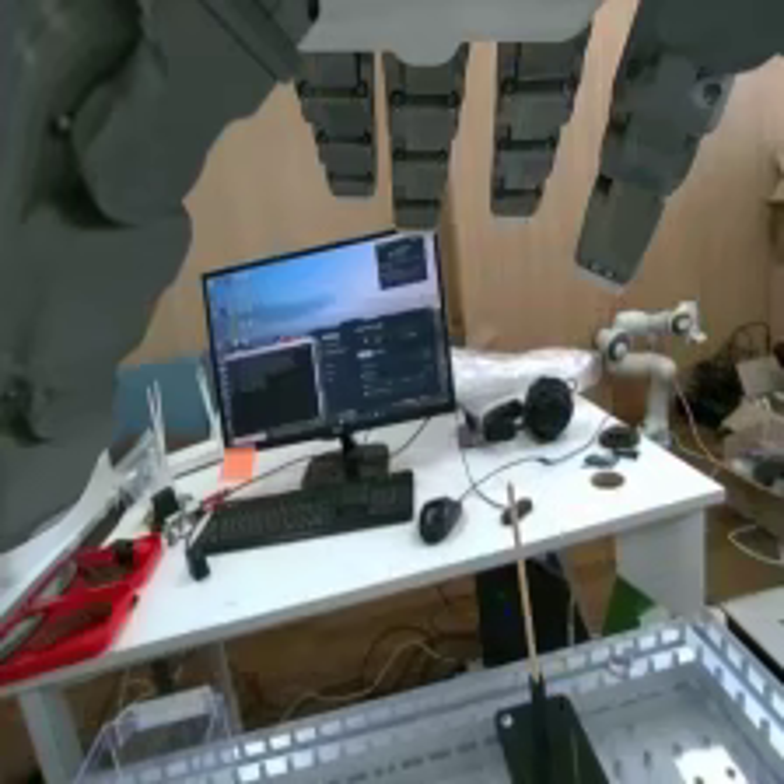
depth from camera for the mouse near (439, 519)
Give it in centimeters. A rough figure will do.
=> The camera is 82 cm from the mouse near (439, 519).
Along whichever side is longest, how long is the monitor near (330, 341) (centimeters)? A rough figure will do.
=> Approximately 54 cm.
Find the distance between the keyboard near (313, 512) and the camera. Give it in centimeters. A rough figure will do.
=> 96 cm from the camera.
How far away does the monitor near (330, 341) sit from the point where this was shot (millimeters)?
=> The monitor near (330, 341) sits about 1083 mm away.
